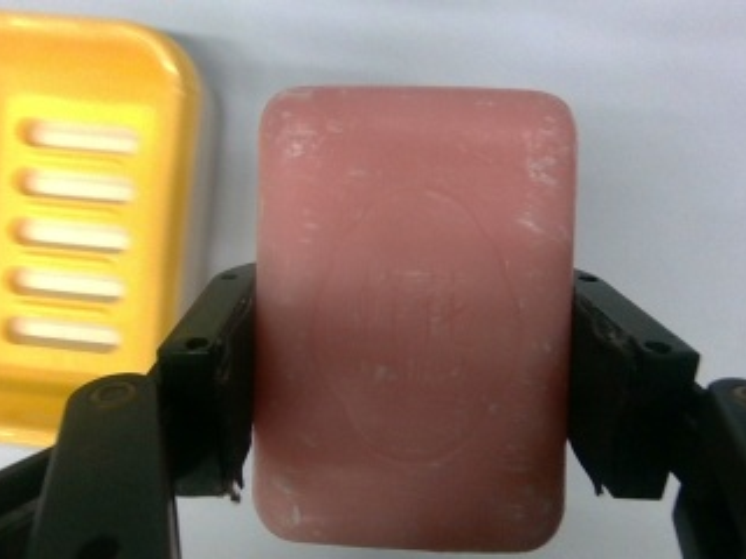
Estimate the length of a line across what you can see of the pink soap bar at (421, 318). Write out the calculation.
True size: about 4.8 cm
Endpoints: (257, 314), (569, 323)
Size in the image = sqrt((569 - 257)^2 + (323 - 314)^2) = 312 px
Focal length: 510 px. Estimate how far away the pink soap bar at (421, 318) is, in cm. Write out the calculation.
Depth = focal length * true size / size in the image = 510 * 4.8 / 312 = 7.8 cm
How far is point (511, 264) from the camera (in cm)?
7.1
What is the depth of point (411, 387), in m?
0.07
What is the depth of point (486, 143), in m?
0.07
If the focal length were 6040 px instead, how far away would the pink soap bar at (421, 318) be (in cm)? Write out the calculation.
Depth = focal length * true size / size in the image = 6040 * 4.8 / 312 = 92.9 cm
